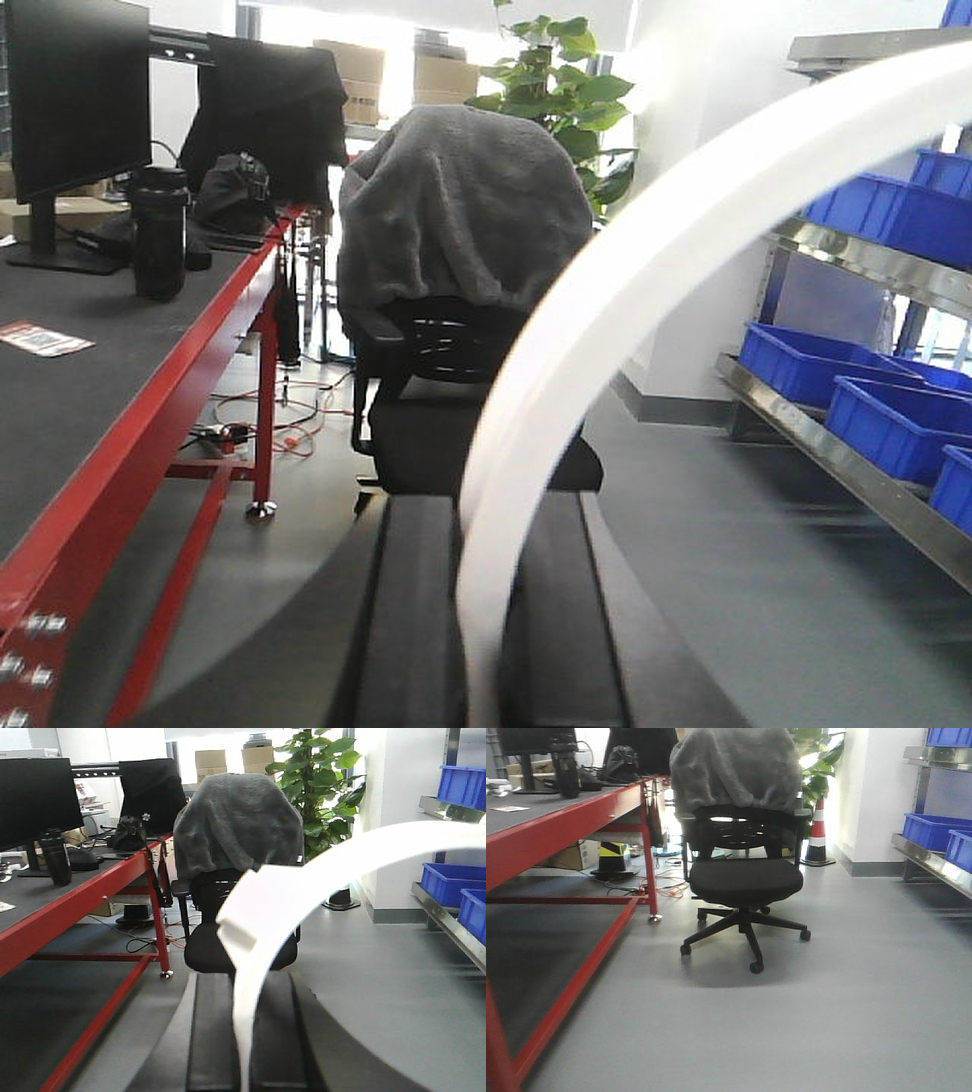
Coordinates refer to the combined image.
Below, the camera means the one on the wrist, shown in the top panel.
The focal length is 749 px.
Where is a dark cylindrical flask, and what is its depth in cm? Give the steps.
Position in the image: (159, 228)
Edges: (159, 167), (159, 301)
Apparent size = 301 − 167 = 134 px
Physical size ≈ 21.0 cm
Depth = focal length × physical size / apparent size = 749 × 21.0 / 134 = 117.4 cm
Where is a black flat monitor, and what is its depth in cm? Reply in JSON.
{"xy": [76, 99], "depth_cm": 123.6}
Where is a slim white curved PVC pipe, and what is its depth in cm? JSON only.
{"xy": [729, 174], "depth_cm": 7.7}
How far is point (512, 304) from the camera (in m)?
1.84
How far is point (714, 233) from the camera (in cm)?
7.6
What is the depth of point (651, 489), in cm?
236.4
